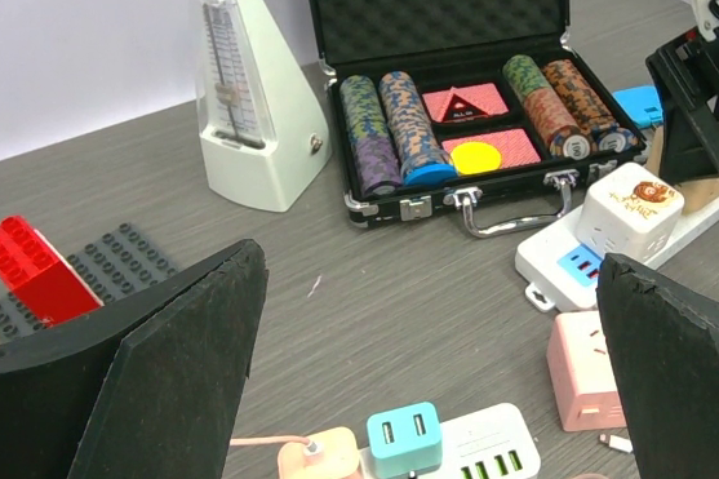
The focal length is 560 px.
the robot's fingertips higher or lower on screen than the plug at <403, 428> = higher
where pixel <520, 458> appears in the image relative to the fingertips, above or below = below
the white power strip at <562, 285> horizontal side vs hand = right
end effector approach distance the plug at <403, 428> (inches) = 0.8
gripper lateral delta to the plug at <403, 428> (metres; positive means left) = +0.019
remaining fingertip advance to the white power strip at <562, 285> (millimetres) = 144
